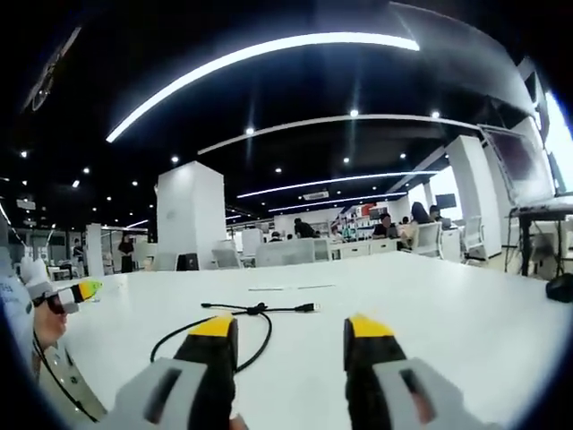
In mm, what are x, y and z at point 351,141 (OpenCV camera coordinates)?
(1355, -1902, 3609)

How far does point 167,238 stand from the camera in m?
2.936

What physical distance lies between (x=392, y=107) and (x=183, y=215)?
410.1 cm

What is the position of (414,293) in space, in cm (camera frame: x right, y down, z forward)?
(28.1, 14.4, 33.4)

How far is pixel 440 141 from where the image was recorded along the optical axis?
313.4cm

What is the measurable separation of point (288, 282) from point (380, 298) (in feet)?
1.265

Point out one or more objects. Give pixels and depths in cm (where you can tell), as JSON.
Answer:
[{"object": "long white desk", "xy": [466, 322]}, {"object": "thin pale strip", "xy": [288, 288], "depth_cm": 59.4}]

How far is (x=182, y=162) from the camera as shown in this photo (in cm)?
321.4

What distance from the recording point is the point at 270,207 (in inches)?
223.42

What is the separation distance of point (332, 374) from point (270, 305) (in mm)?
296

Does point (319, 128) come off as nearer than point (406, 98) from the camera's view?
No

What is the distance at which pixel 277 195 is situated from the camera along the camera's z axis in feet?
18.428

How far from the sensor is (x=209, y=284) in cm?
77.5

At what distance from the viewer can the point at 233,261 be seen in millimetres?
2730

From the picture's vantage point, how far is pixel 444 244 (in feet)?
6.888

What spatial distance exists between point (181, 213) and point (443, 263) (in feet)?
11.330

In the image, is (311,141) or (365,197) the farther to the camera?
(365,197)

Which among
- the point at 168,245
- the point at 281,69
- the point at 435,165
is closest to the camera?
the point at 281,69
